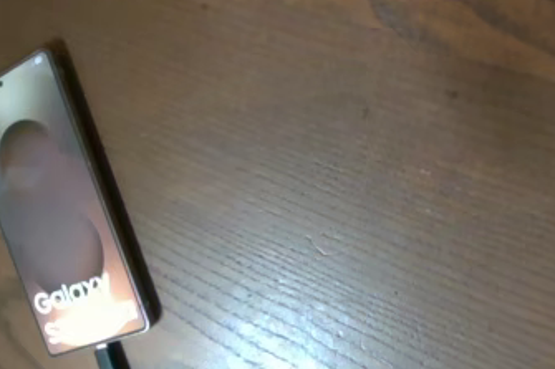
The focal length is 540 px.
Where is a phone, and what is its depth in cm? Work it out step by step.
Position in the image: (33, 139)
Edge pixels: (6, 71), (108, 342)
Size in pixels = √((108 - 6)² + (342 - 71)²) = 290 px
Physical size ≈ 16.1 cm
Depth = focal length · physical size / size in pixels = 540 · 16.1 / 290 = 30.0 cm
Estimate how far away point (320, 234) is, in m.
0.263
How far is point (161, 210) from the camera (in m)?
0.290
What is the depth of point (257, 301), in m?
0.280
